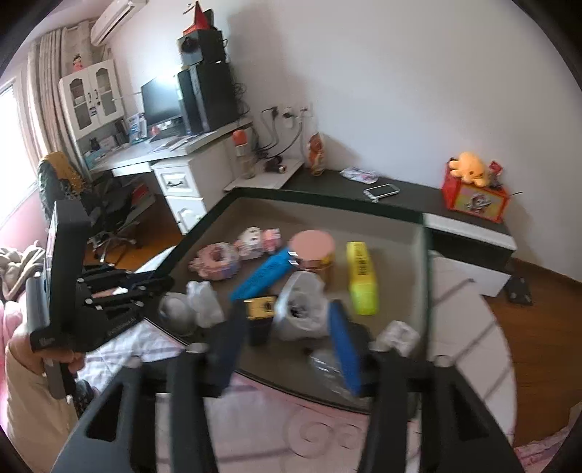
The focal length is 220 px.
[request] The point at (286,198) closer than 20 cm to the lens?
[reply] Nope
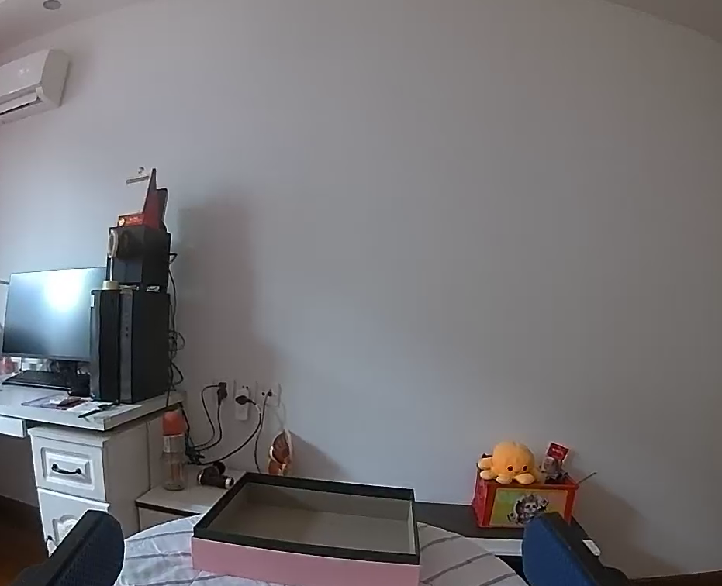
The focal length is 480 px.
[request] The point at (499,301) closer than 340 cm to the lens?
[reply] Yep
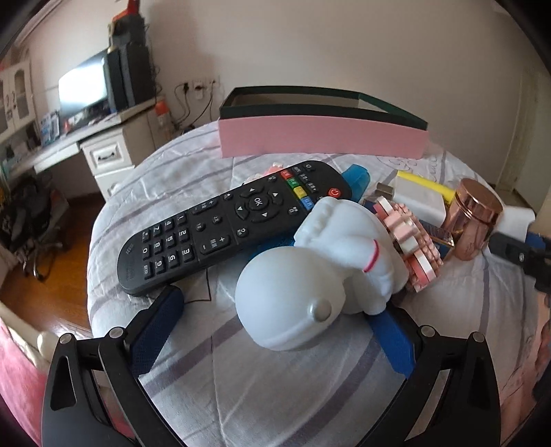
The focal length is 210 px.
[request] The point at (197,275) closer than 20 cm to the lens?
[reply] Yep
